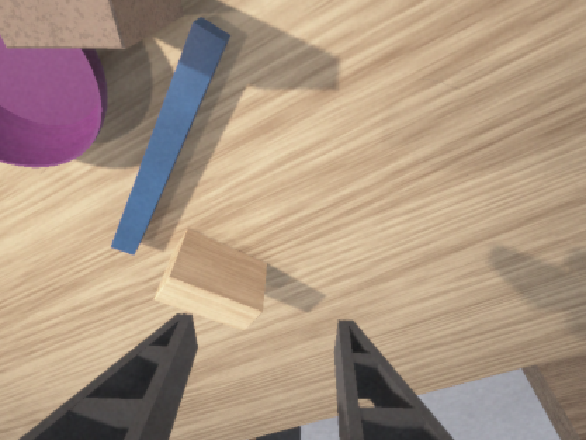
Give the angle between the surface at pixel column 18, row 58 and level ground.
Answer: 0 deg.
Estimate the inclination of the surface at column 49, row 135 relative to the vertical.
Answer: 29 deg.
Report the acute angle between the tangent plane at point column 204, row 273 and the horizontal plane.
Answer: 90 deg.
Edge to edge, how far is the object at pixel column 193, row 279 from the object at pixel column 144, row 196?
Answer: 1.0 inches.
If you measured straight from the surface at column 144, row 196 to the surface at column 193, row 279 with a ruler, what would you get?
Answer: 2.7 inches.
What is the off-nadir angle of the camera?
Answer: 39 deg.
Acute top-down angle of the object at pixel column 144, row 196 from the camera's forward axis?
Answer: 30 deg.
